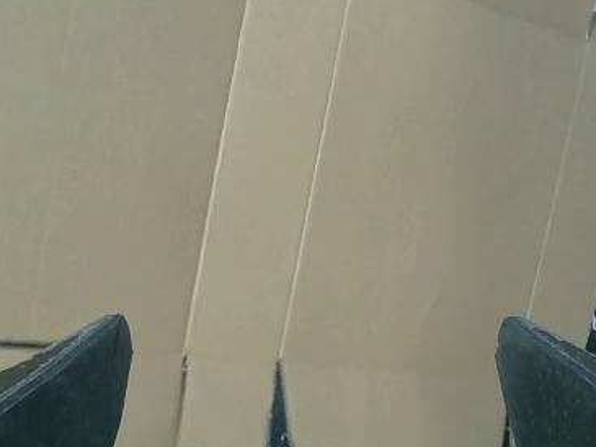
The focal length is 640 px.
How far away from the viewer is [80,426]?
0.384 ft

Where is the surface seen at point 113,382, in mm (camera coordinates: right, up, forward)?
(-39, -34, 137)

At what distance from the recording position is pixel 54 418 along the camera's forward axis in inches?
4.19

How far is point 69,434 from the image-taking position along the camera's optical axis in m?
0.11

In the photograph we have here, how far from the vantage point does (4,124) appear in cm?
29.9

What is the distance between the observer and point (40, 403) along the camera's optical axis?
3.98 inches

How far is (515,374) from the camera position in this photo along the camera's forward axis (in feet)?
0.44

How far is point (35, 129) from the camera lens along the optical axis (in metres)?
0.30

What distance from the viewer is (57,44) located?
29.9cm

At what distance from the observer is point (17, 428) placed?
0.307 feet
